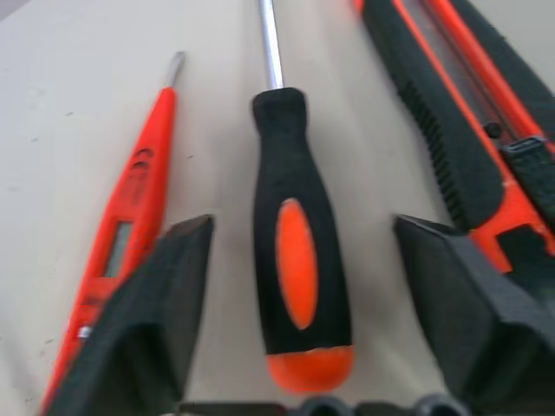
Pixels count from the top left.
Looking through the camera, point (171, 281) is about 0.068 m away.
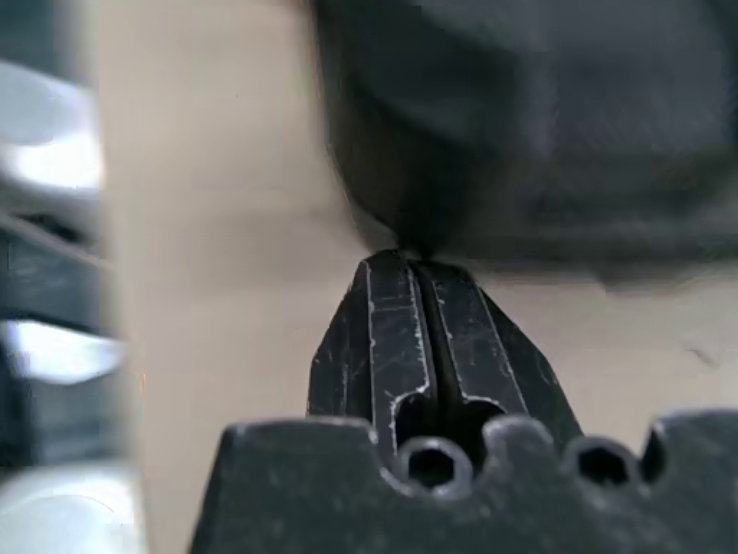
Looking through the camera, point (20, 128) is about 0.322 m away.
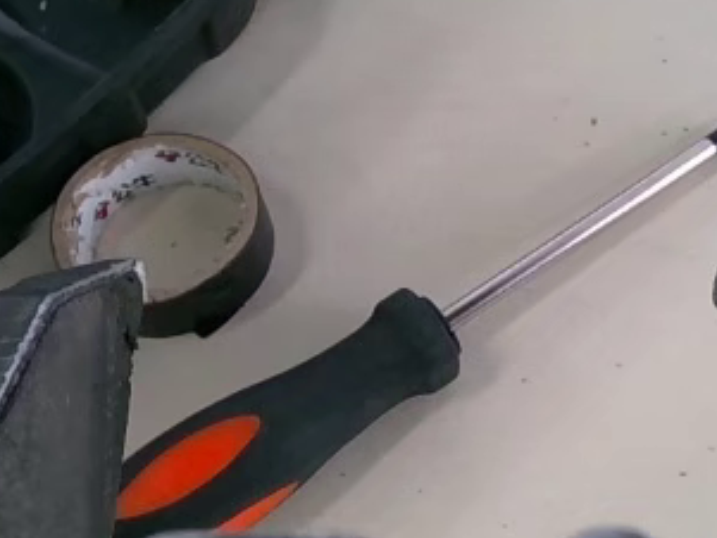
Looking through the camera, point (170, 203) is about 0.239 m away.
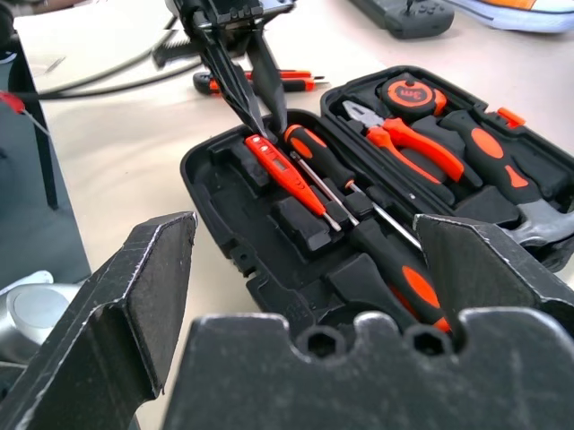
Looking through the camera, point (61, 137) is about 0.359 m away.
